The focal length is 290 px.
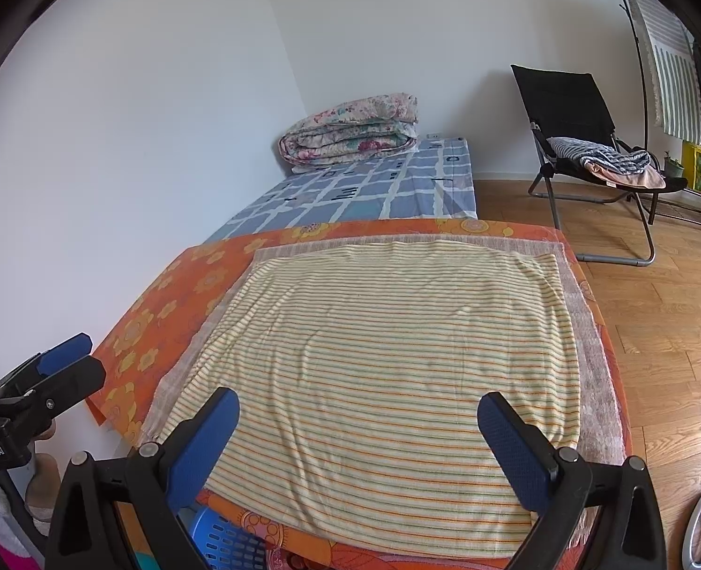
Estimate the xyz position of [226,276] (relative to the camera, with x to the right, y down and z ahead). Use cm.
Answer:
(-30.2, -2.4, 65.8)

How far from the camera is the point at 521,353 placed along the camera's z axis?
0.976 ft

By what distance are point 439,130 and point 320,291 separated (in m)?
1.578

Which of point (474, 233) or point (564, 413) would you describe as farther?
point (474, 233)

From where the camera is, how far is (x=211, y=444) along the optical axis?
0.079m

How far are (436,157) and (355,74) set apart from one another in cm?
90.3

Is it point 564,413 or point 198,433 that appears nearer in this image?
point 198,433

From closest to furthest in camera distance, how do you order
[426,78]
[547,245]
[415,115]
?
[547,245]
[415,115]
[426,78]

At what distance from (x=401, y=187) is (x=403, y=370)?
0.729 m

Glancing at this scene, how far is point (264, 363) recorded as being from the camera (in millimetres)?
384

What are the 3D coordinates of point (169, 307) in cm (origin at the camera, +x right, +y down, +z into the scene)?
(-47.0, 4.9, 64.1)

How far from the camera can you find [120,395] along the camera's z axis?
0.422m

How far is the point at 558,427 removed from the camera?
21.0cm

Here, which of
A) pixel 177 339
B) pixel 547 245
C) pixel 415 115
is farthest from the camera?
pixel 415 115

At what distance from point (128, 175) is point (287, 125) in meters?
1.070

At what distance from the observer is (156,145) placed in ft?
2.635

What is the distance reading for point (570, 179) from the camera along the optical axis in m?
1.388

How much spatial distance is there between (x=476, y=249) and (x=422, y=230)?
15.2cm

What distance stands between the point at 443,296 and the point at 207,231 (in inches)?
40.66

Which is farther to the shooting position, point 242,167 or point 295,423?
point 242,167

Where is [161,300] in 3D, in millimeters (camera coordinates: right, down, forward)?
(-538, 34, 692)

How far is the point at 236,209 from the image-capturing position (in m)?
1.236

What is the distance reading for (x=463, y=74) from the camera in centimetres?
127.5
